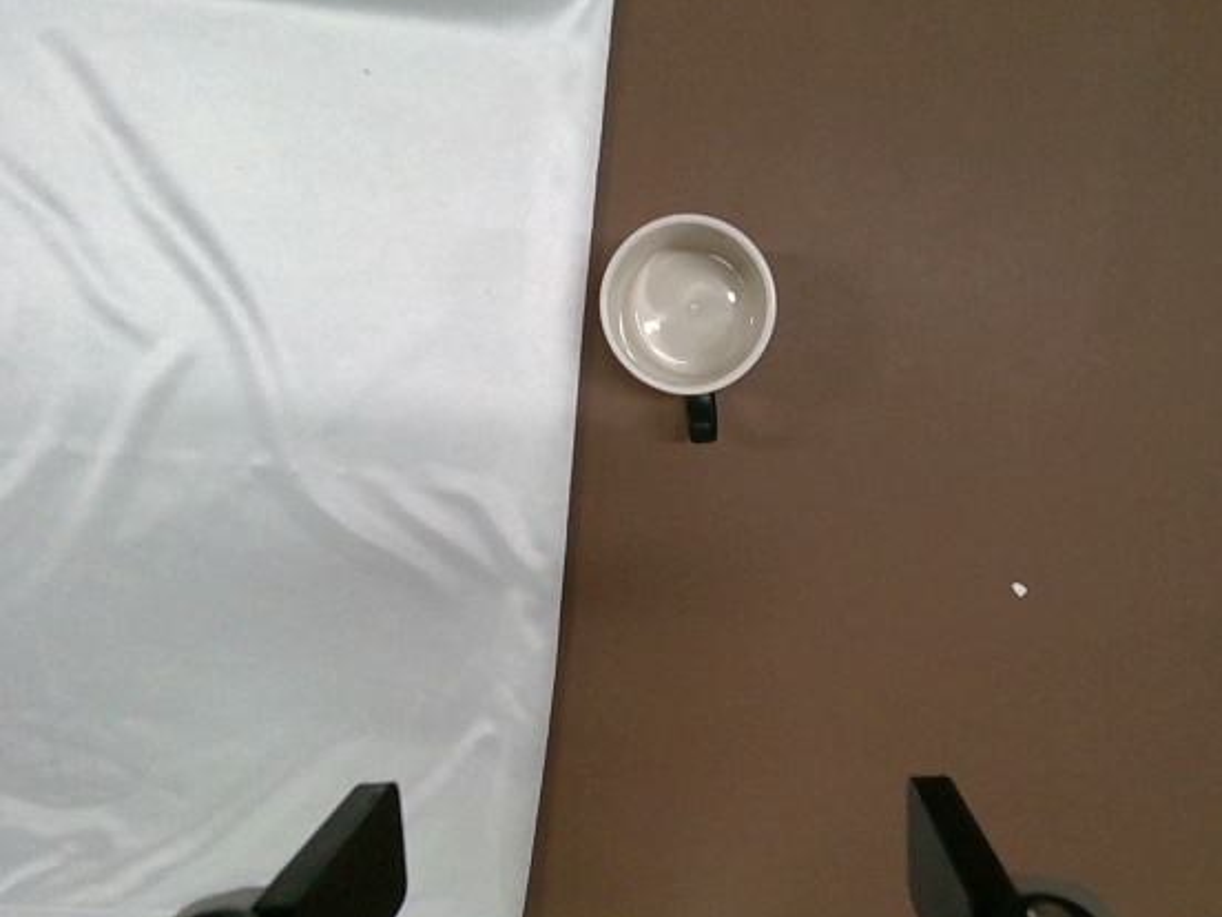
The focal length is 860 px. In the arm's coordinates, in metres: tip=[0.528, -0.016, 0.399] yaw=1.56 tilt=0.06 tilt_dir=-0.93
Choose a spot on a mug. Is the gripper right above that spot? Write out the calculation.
Mug: pixel (687, 289)
Where the gripper would land: (718, 479)
Error right in the image ≈ -0.017 m
Error up in the image ≈ 0.121 m
Image right, in the arm's axes = (cos(yaw), sin(yaw)) = (cos(1.56), sin(1.56)) = (0.011, 1.000)
Image up, in the arm's axes = (-sin(yaw), cos(yaw)) = (-1.000, 0.011)
Move = error right * image right + error up * image up = -0.017 * (0.011, 1.000) + 0.121 * (-1.000, 0.011) = (-0.121, -0.016) m
Target = tip + move = (0.528, -0.016) + (-0.121, -0.016) = (0.407, -0.032) m
Distance to move = sqrt((-0.121)^2 + (-0.016)^2) = 0.122 m
Lined up (within 0.02 m)? 0.122 >= 0.02, so no
